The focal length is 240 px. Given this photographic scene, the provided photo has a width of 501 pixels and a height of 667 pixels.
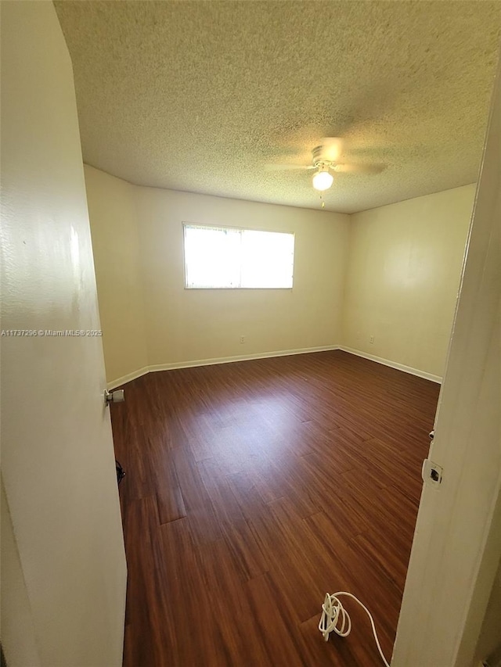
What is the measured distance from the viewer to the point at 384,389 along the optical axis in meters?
3.18

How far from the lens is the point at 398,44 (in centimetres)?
118

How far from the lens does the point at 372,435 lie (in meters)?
2.22

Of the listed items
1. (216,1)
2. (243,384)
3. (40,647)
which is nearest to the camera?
(40,647)

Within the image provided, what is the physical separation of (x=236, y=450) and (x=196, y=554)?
801 mm

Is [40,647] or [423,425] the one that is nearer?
[40,647]

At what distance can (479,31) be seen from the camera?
1120 mm

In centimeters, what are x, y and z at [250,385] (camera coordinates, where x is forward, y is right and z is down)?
(324, 1, 70)

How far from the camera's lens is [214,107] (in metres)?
1.63

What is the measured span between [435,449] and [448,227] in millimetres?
3736

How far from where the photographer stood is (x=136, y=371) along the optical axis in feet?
11.3

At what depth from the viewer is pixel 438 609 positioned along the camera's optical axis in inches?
23.7

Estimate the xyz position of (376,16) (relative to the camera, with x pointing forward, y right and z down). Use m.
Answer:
(1.05, 0.55, -1.38)

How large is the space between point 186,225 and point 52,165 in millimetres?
3171

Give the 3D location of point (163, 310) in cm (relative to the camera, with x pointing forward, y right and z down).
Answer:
(359, -129, -35)

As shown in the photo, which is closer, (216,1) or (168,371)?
(216,1)

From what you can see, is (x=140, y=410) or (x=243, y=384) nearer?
(x=140, y=410)

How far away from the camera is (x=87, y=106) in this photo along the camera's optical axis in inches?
65.1

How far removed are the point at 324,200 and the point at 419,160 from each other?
1.47 metres

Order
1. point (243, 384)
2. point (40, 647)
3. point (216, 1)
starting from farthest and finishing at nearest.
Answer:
point (243, 384) → point (216, 1) → point (40, 647)

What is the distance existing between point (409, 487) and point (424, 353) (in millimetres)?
2493

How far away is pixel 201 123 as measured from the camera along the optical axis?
1797 millimetres

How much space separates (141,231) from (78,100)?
173cm
